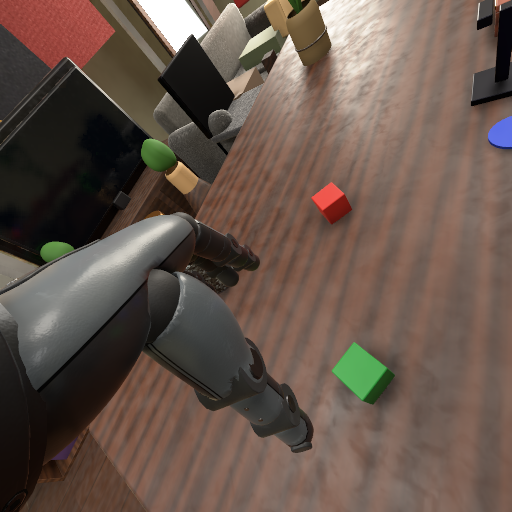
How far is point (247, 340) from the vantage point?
112 mm

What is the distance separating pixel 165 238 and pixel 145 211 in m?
2.072

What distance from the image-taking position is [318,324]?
1.445ft

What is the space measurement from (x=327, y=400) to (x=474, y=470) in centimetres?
16.3

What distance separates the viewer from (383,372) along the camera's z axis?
1.023ft

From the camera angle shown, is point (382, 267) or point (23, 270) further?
point (23, 270)

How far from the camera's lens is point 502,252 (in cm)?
34.5

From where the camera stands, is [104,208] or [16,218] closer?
[16,218]

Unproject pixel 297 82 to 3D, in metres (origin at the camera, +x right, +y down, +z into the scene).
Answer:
(0.148, -0.618, 0.927)

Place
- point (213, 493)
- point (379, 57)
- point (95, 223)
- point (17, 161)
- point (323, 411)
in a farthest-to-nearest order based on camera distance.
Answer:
point (95, 223) > point (17, 161) > point (379, 57) > point (213, 493) > point (323, 411)

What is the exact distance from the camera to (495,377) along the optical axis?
292 millimetres

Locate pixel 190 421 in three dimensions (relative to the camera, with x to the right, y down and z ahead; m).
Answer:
(-0.123, 0.311, 0.489)

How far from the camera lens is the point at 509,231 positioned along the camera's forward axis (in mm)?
352

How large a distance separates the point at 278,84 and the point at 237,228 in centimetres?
68.0

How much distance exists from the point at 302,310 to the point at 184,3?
3.741m

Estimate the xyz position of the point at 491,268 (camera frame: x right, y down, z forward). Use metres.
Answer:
(0.311, 0.016, 0.343)

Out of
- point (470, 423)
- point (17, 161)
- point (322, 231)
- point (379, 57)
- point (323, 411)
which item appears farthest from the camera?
point (17, 161)

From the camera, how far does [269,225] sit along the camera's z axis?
63.5cm

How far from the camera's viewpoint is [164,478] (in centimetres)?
46.2

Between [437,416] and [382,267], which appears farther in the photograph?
[382,267]

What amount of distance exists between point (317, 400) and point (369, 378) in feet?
0.342

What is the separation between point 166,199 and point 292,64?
1.419m

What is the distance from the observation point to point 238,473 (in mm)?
396
